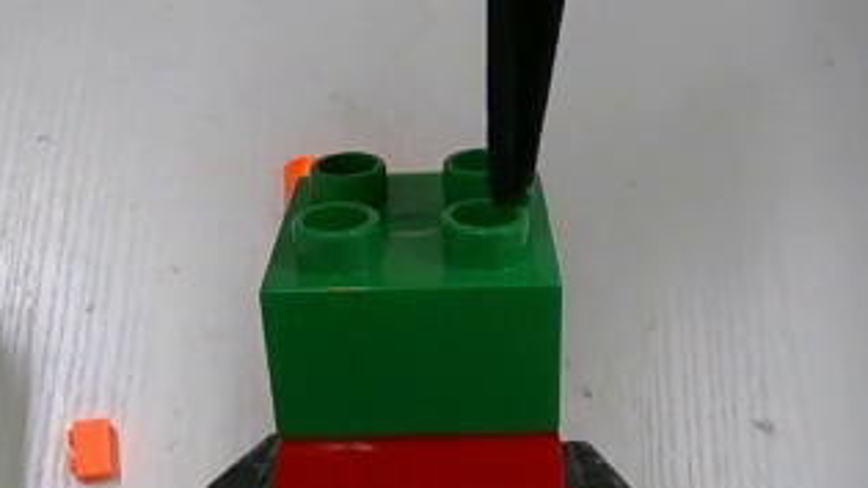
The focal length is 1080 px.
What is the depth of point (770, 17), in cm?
40.7
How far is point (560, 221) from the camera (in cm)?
36.2
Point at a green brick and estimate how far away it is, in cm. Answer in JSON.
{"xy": [414, 301], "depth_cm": 11.2}
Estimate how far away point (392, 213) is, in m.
0.127
